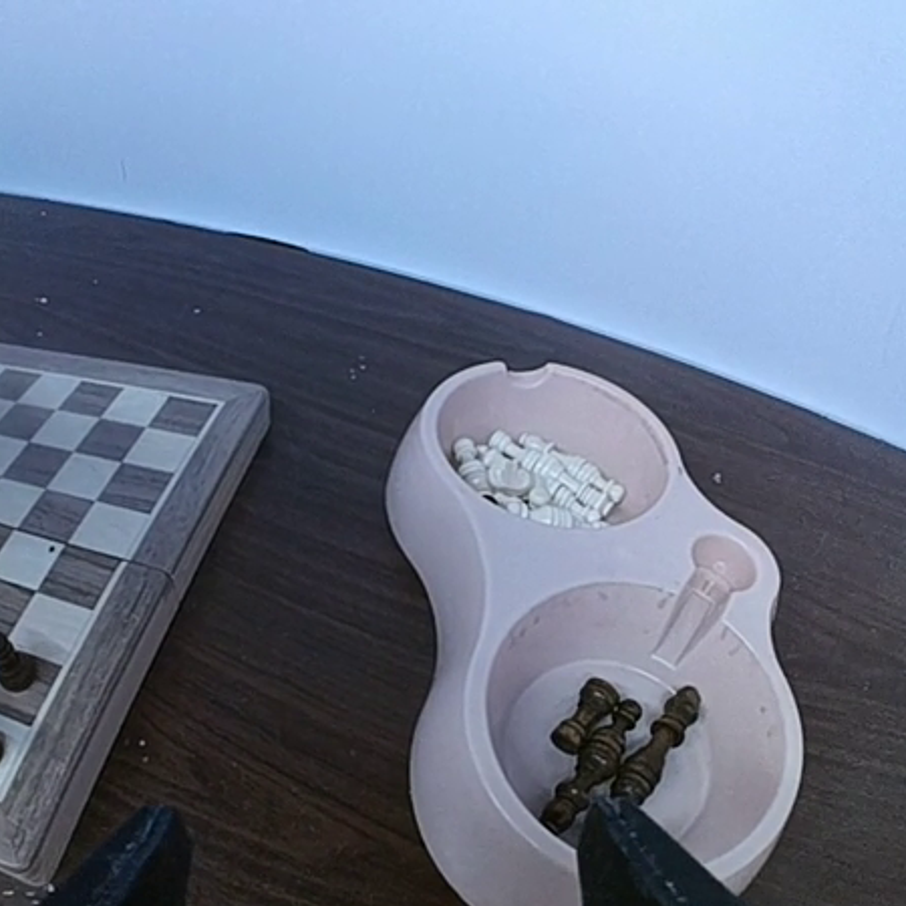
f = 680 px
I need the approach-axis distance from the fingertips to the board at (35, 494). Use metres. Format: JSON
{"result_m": 0.22}
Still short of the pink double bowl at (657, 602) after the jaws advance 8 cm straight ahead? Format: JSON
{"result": true}
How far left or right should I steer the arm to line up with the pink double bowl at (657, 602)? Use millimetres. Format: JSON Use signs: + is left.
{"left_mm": -118}
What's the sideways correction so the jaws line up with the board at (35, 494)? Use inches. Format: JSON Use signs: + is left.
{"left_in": 7}
